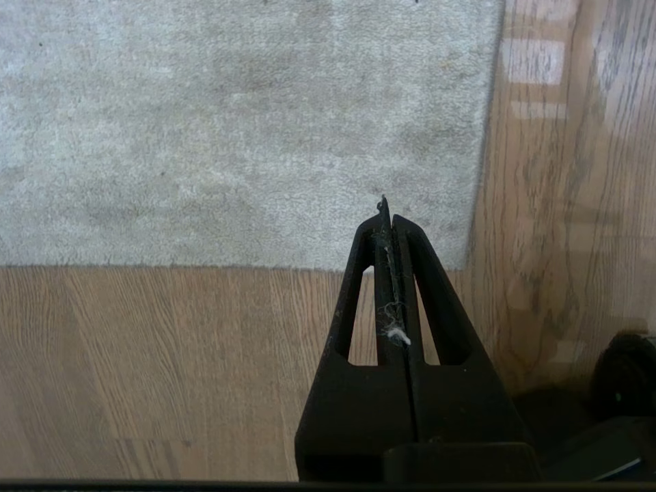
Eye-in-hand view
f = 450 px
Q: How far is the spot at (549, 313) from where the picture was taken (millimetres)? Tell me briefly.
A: Maybe 517 millimeters.
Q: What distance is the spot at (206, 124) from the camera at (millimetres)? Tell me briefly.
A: That's 457 millimeters.
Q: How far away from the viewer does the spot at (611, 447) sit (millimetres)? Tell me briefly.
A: Close to 341 millimeters.
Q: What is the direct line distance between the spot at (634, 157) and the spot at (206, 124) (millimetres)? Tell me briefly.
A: Straight line: 444 millimeters.
